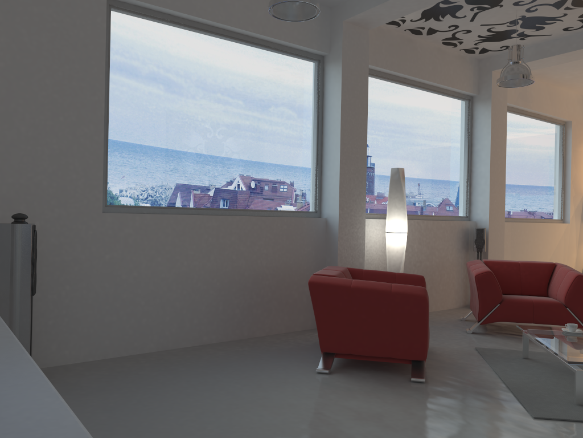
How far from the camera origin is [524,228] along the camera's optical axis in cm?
797

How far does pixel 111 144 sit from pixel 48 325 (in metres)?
1.54

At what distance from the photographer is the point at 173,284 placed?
4502 millimetres

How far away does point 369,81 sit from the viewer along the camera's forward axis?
6090 mm

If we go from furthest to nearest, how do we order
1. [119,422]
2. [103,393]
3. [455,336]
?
1. [455,336]
2. [103,393]
3. [119,422]

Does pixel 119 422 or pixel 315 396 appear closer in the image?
pixel 119 422

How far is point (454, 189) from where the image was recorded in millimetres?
7115

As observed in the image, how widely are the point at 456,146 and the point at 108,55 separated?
15.8 ft

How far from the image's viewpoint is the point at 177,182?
4.65 meters

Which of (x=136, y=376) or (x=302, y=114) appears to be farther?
(x=302, y=114)

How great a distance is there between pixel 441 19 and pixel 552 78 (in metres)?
3.31

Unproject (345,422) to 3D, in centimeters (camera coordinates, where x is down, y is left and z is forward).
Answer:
(119, -32, 296)

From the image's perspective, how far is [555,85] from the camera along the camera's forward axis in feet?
27.8

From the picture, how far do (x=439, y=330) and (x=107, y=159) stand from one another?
3.81 m

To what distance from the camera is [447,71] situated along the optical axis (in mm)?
6772

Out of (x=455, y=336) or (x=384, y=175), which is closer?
(x=455, y=336)

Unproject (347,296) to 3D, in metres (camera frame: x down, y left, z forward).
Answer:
(0.60, -0.43, 3.91)

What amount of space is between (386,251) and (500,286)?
4.72 ft

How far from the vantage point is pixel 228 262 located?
15.8ft

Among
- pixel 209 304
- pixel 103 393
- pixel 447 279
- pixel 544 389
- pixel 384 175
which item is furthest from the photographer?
pixel 447 279

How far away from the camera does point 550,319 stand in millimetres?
5164

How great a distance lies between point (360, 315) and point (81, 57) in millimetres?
2993

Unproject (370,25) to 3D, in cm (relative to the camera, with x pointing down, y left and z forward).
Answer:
(-210, -86, 549)
